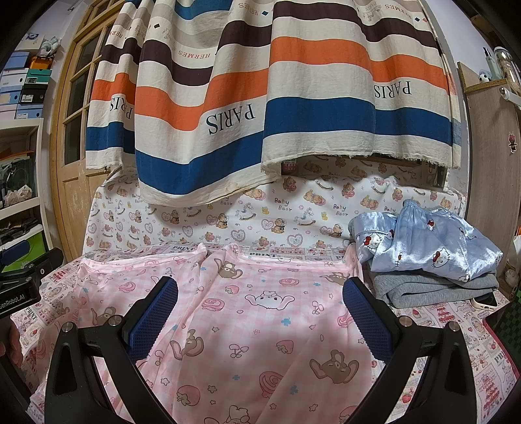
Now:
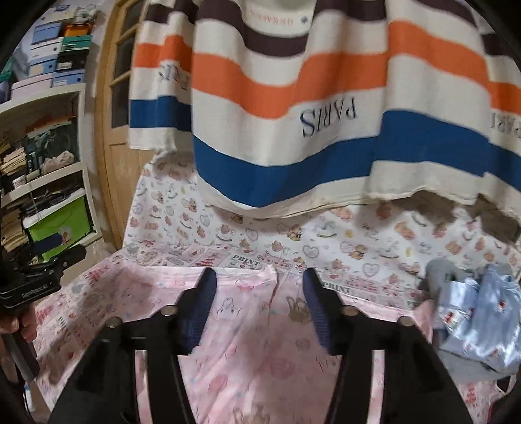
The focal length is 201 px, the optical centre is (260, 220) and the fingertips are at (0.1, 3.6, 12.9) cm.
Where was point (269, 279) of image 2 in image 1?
[200, 252]
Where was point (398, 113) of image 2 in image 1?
[275, 101]
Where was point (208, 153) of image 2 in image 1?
[146, 160]
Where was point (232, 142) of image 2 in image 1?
[162, 148]
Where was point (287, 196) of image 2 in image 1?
[206, 183]
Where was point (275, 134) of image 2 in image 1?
[192, 139]
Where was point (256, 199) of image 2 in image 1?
[182, 188]
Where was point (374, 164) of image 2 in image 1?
[263, 142]
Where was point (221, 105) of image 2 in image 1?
[154, 123]
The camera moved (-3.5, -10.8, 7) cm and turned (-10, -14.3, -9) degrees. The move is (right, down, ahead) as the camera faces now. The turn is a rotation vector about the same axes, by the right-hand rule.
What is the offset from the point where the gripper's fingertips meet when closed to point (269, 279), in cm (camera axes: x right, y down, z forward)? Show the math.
Same point in image 1: (200, 252)
Lens distortion: small
With the camera's turn undone = (200, 252) rotated by (10, 14.3, 9) degrees = (251, 211)
Disparity in y = 211 - 279 = -68 px
Pixels from centre = 211 - 220 = -9 px
Depth = (focal length × move down - pixels from centre × move ahead) / disparity = (201 × (-10.8) - (-9) × 7) / (-68) = (-2170.8 - (-63)) / (-68) = -2107.8 / (-68) = 31.0 cm
Right of the camera ≈ 1.3 cm
Down from the camera ≈ 9.5 cm
From the fingertips = (right, down, depth) - fingertips = (1.3, 9.5, 31.0) - (0.1, 3.6, 12.9) = (1.2, 5.9, 18.1) cm
Between the fingers? no
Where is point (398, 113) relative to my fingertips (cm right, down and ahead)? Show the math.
Same point in image 1: (275, 101)
Lens distortion: too large to triangulate
Depth by eye ≈ 16.5 cm
Right of the camera ≈ 15.8 cm
Down from the camera ≈ -12.3 cm
From the fingertips = (right, down, depth) - fingertips = (15.8, -12.3, 16.5) - (0.1, 3.6, 12.9) = (15.7, -15.9, 3.6) cm
Between the fingers? no
